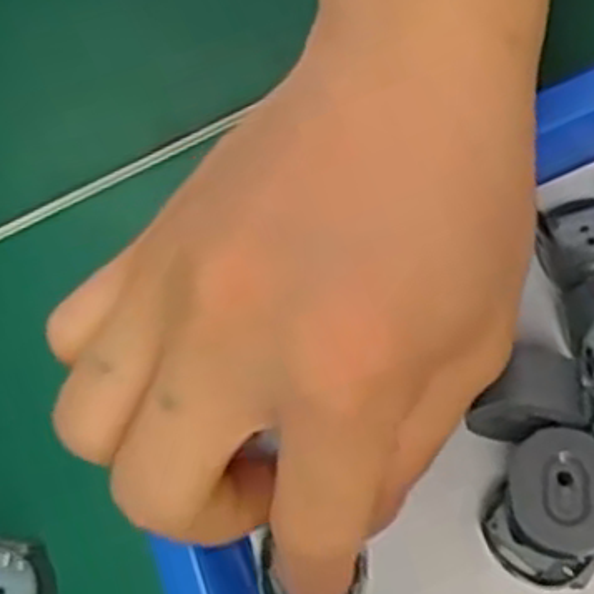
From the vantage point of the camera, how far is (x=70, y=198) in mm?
293

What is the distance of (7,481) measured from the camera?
27.9 cm

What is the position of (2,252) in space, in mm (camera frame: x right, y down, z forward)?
(-84, -14, 294)

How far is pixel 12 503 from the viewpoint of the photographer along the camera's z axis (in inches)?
10.88

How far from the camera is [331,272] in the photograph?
7.31 inches

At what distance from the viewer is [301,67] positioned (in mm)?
220

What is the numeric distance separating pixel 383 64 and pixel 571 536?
0.112 m

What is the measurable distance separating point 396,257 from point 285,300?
0.074 ft

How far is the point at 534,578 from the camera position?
23.4cm

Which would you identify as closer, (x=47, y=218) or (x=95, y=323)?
(x=95, y=323)

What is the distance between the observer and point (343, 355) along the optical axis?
184mm

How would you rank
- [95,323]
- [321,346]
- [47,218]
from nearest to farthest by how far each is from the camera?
[321,346]
[95,323]
[47,218]

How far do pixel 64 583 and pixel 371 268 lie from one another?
134mm

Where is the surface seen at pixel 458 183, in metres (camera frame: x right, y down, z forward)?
(0.032, -0.022, 0.194)

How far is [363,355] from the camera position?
0.184m

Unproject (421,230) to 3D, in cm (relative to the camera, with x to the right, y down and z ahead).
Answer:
(2.4, -1.3, 19.0)

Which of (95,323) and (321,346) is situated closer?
(321,346)

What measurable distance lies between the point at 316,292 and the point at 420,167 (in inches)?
1.27

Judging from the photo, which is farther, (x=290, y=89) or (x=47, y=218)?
(x=47, y=218)

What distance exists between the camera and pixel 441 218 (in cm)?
19.2

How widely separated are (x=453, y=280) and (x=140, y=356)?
0.065 metres

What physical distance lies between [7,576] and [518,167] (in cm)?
16.4

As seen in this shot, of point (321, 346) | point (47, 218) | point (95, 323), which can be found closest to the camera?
point (321, 346)
